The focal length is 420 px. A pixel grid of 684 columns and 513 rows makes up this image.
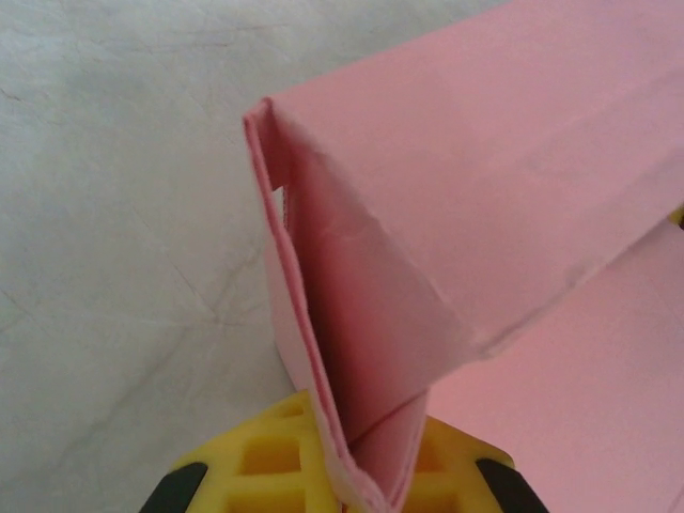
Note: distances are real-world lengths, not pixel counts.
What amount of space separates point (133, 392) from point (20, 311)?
0.039 m

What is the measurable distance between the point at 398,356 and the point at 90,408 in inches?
3.93

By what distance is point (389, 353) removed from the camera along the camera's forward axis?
0.064m

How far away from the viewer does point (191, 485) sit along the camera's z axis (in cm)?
5.7

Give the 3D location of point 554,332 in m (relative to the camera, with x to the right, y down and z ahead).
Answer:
(0.086, 0.029, 0.163)

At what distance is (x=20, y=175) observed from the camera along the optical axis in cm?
12.9

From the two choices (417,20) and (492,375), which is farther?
(417,20)

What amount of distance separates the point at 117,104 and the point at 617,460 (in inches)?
8.61

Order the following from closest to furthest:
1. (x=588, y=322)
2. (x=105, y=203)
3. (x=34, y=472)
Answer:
(x=34, y=472) → (x=105, y=203) → (x=588, y=322)

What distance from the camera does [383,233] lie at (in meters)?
0.069

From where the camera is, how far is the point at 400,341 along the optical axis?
6.3cm

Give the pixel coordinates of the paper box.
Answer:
[481, 160]

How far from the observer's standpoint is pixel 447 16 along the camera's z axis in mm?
210

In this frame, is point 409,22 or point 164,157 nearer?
point 164,157

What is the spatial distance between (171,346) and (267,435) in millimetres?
70

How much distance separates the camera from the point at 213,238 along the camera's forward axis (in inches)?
5.59

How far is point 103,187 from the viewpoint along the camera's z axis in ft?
0.446

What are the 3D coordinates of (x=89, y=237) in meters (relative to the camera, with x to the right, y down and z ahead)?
(-0.077, -0.006, 0.130)
